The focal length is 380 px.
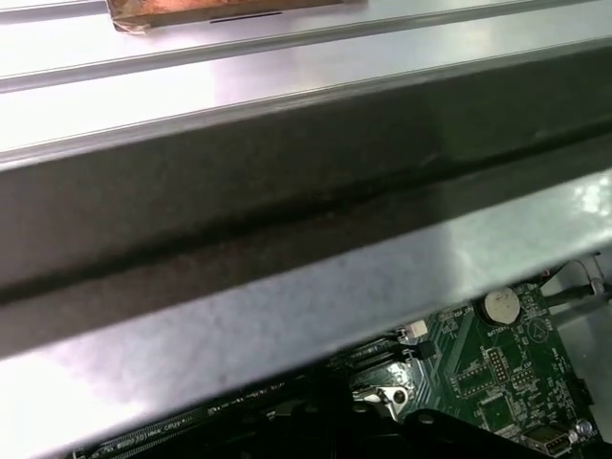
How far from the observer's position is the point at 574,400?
19.3 cm

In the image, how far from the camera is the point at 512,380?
189 mm

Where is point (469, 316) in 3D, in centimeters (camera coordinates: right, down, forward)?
(8.4, 4.1, 19.2)

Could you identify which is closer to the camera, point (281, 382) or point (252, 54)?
point (281, 382)

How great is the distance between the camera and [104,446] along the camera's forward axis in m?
0.149

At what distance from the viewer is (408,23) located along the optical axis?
25.0 centimetres

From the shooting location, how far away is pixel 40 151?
187 mm

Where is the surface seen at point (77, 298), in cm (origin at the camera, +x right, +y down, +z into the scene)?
(-1.4, 0.4, 2.3)

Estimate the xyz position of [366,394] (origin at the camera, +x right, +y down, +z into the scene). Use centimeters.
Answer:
(2.8, 7.3, 17.2)

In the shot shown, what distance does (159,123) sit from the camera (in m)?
0.201

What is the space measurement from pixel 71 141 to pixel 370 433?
0.631 ft

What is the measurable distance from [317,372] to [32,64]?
212 millimetres

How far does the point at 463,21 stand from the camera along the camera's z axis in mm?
258

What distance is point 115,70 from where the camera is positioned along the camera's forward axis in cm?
20.4

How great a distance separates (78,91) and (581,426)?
0.310 meters

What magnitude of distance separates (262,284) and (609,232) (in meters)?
0.032

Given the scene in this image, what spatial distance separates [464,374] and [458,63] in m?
0.195

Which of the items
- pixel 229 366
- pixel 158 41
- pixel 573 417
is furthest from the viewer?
pixel 158 41

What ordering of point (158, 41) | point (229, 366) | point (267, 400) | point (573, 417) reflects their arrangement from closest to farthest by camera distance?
point (229, 366) → point (267, 400) → point (573, 417) → point (158, 41)

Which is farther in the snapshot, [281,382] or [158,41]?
[158,41]

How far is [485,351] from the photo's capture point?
7.47 inches

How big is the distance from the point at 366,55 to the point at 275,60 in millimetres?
59

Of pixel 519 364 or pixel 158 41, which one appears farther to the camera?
pixel 158 41
